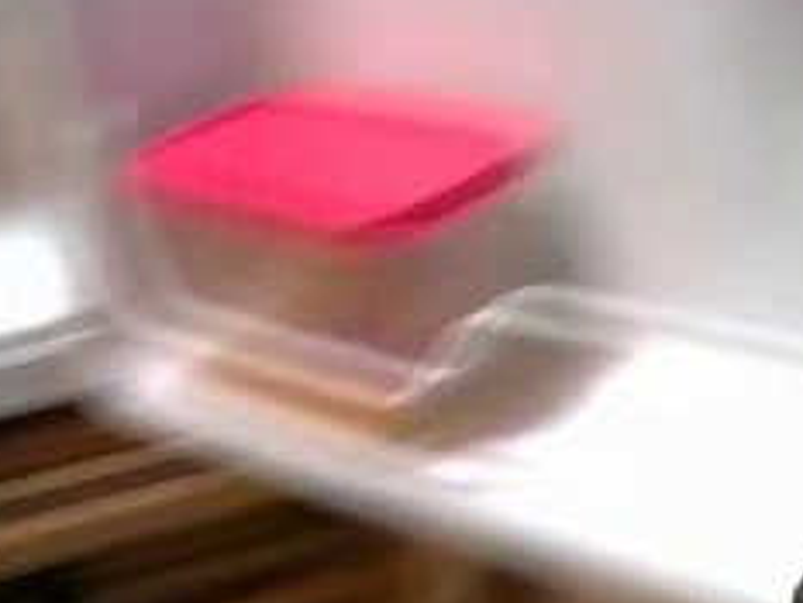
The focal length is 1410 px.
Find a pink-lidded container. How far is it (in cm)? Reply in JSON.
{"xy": [336, 225], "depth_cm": 29.9}
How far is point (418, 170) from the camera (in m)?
0.308
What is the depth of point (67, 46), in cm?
31.8
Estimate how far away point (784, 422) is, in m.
0.300
